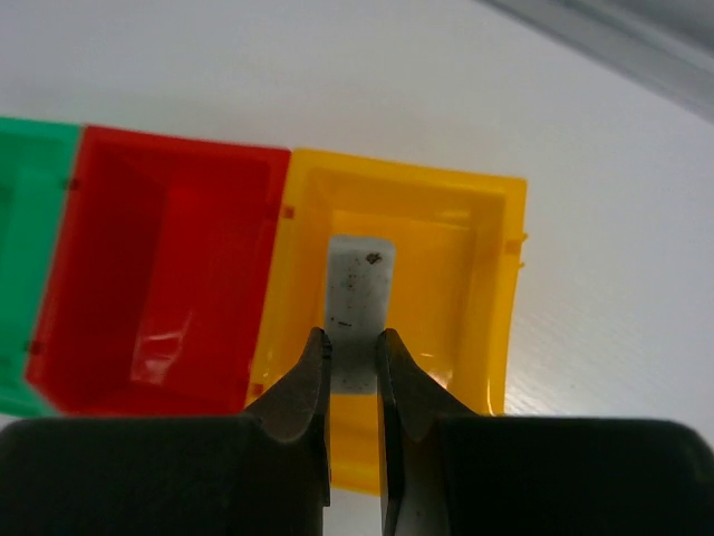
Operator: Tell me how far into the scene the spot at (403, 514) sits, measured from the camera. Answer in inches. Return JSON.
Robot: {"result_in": 2.6}
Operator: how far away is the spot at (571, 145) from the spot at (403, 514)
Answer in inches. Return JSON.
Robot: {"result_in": 10.9}
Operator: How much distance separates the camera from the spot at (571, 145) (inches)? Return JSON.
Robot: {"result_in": 11.0}
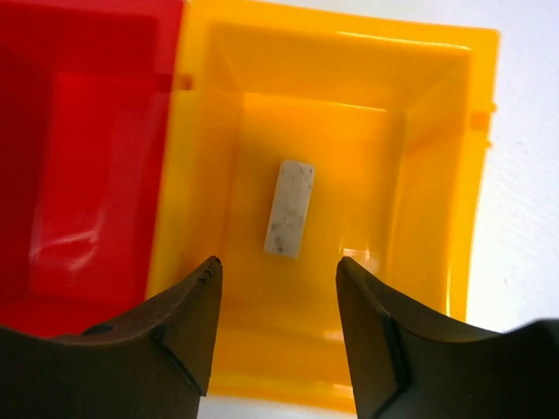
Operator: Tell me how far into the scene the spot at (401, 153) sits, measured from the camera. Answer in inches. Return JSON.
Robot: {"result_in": 7.5}
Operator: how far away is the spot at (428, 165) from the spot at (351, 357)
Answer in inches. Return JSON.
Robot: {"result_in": 3.7}
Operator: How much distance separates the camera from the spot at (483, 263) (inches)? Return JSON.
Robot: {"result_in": 7.7}
